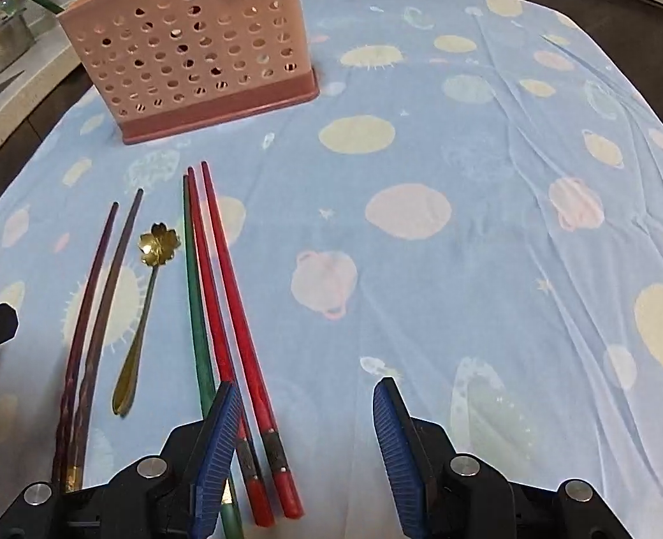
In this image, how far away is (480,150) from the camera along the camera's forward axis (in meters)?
0.25

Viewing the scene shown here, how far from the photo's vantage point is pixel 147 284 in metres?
0.22

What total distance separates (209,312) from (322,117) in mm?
175

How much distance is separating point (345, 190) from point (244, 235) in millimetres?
67

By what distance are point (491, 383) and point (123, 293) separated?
208 millimetres

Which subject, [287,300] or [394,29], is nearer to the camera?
[287,300]

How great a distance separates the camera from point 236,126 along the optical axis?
0.30 meters

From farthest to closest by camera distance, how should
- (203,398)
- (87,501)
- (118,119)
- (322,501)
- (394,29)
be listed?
1. (394,29)
2. (118,119)
3. (203,398)
4. (322,501)
5. (87,501)

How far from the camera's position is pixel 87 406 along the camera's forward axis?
0.17 m

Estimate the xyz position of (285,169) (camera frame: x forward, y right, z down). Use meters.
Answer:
(0.257, -0.030, -0.067)

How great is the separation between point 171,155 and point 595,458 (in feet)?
1.11

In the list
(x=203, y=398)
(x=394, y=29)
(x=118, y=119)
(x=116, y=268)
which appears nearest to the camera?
(x=203, y=398)

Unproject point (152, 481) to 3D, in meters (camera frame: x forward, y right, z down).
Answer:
(0.067, -0.036, 0.043)

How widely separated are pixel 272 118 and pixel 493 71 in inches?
8.12

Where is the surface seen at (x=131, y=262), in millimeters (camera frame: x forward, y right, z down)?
(230, -128, -6)

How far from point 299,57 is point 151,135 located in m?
0.14

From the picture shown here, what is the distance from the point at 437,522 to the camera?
0.212 ft

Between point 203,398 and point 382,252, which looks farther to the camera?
point 382,252

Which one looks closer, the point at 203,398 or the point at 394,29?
the point at 203,398

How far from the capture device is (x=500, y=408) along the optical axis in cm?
15.3

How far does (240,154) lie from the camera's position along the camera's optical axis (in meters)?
0.27

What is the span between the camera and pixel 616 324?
16.6 centimetres

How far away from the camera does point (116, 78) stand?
0.26m
